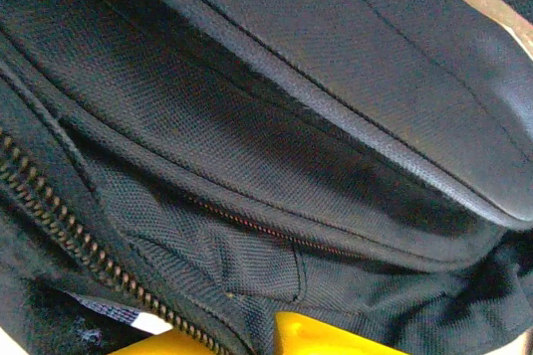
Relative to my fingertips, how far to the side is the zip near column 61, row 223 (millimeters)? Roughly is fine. left by 36 millimetres
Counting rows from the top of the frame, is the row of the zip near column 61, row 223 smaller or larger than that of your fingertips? smaller
